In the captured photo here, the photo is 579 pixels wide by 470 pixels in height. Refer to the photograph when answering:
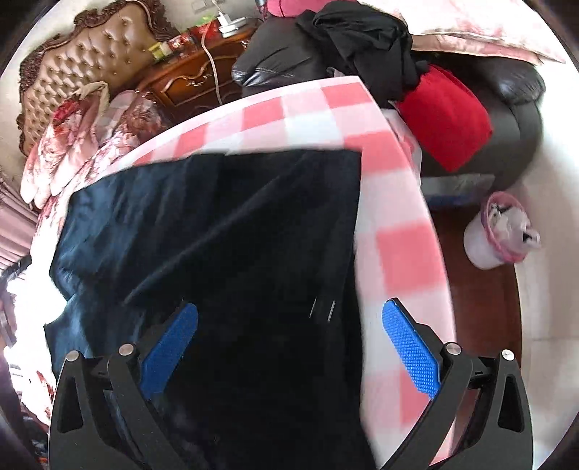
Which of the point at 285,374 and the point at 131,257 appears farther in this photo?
the point at 131,257

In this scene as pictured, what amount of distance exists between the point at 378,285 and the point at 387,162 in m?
0.116

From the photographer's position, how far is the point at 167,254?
19.8cm

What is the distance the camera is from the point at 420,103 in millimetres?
284

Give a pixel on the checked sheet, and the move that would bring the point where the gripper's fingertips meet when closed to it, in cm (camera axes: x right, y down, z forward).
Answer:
(397, 253), offset (8.3, -2.6, 3.3)

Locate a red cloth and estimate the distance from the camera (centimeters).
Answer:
[445,119], 28.0 centimeters

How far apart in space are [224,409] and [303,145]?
0.846ft

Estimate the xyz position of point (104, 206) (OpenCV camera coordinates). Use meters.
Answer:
(-0.324, -0.057, 0.283)

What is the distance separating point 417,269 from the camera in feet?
0.504

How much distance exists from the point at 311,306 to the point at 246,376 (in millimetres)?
72

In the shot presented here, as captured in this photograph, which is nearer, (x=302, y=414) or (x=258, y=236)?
(x=302, y=414)

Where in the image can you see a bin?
(498, 231)

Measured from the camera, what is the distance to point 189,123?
11.81 inches

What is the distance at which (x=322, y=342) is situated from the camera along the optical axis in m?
0.136

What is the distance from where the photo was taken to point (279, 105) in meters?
0.255

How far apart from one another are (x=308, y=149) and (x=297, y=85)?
162 millimetres

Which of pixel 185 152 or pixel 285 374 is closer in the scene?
pixel 285 374

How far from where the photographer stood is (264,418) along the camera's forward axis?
12.7 cm

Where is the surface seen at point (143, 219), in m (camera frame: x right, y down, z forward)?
(-0.183, -0.025, 0.232)

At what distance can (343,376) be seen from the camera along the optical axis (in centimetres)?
12.6

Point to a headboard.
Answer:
[90,61]
